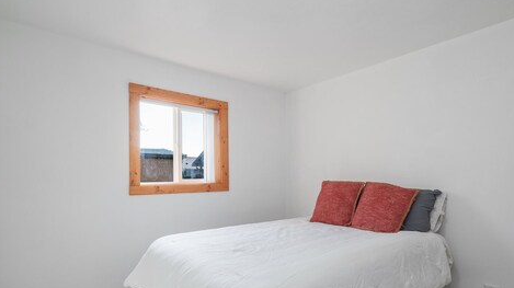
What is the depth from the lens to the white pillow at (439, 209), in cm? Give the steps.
Edge pixels: (444, 191), (432, 232)
Actual span across the view ≈ 36.2 cm
Span in pixels = sqrt((444 - 432)^2 + (232 - 191)^2) = 43 px
Focal length ≈ 280 px
Distance = focal length * actual span / span in pixels = 280 * 36.2 / 43 = 235.7 cm
